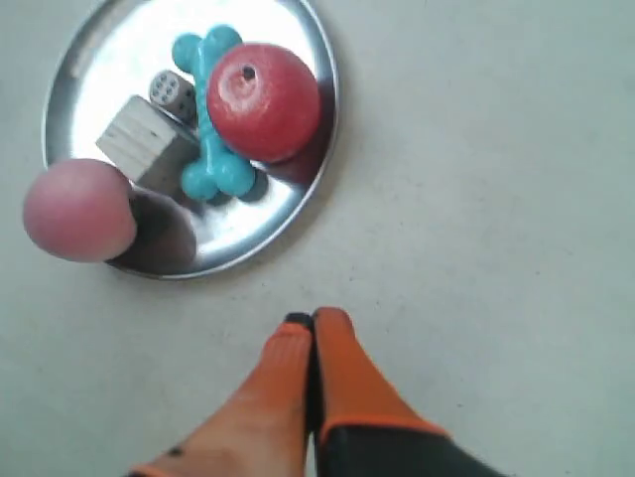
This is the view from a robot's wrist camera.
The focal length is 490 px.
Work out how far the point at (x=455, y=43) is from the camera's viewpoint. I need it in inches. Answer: 14 inches
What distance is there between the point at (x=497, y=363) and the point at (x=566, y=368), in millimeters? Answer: 40 millimeters
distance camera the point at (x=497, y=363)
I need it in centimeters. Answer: 32 centimeters
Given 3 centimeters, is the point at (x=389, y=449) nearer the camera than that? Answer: no
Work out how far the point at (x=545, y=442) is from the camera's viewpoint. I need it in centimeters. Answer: 31 centimeters
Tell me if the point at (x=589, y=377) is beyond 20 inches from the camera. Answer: no
